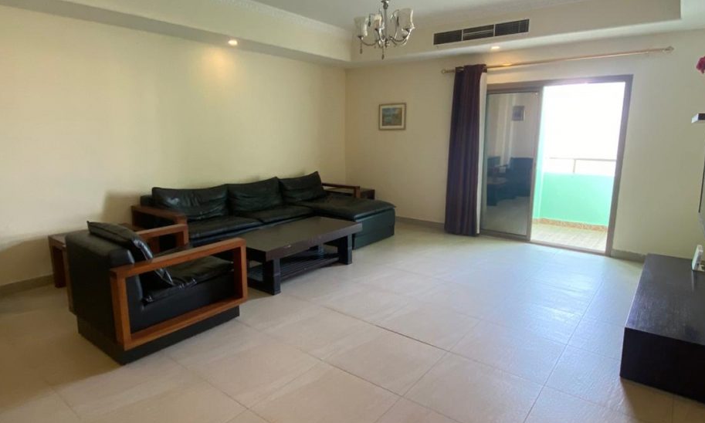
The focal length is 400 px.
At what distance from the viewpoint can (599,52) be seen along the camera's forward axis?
14.6ft

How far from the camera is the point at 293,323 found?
3.01 meters

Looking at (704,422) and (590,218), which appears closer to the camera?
(704,422)

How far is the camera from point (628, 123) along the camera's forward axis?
4.40m

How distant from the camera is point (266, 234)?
12.8ft

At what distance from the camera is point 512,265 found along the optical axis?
14.5ft

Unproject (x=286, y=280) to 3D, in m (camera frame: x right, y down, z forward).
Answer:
(-0.65, 0.68, 3.87)

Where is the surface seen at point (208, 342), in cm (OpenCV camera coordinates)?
(-100, 91, 275)

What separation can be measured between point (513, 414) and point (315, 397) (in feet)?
3.43

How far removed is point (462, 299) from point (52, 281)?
3801mm

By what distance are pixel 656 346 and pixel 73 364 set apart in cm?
346

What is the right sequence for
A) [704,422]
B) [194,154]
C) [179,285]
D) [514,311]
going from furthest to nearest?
[194,154], [514,311], [179,285], [704,422]

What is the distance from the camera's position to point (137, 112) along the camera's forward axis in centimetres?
417

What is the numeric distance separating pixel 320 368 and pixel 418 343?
72cm

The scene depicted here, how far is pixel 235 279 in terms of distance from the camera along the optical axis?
3.02m

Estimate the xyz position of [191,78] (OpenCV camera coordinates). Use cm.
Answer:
(-188, -156, 460)

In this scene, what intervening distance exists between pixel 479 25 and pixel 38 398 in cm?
524

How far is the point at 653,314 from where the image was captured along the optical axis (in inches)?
97.8

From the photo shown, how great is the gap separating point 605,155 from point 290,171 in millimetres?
4930

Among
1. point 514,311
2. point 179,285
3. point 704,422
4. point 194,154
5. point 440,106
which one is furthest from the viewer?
point 440,106

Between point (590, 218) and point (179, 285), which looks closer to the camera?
point (179, 285)

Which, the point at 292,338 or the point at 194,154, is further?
the point at 194,154

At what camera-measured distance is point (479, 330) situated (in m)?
2.93
